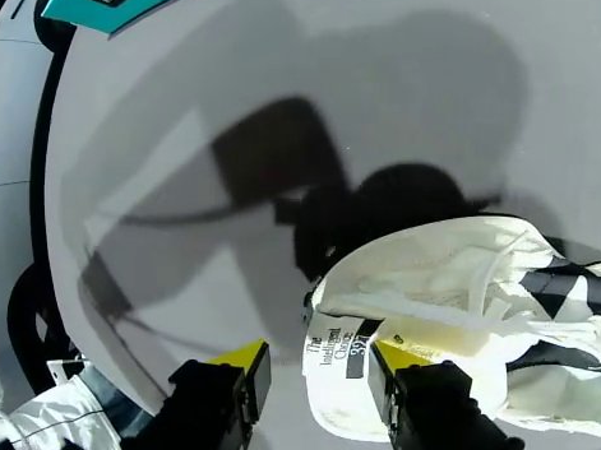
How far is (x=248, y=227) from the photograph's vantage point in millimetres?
198

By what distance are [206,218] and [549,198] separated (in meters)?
0.255

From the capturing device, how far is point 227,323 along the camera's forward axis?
8.65 inches

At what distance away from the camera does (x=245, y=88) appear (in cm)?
18.6

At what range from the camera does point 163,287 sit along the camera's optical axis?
246 millimetres

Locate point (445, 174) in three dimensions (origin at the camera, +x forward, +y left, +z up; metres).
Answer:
(0.145, -0.087, 0.033)

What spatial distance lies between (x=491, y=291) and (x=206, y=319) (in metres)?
0.231

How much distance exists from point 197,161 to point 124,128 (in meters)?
0.136

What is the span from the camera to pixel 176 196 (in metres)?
0.222

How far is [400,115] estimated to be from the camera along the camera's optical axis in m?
0.151

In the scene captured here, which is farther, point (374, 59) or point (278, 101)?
point (278, 101)

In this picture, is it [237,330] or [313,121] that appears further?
[237,330]

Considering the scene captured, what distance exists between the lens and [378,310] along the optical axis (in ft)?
0.381

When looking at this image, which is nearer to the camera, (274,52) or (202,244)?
(274,52)

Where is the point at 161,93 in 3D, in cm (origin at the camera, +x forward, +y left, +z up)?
(21.9, 14.0, 13.1)

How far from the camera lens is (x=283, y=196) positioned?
185mm

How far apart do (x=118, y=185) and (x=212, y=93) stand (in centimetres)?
16.2

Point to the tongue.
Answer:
(341,347)
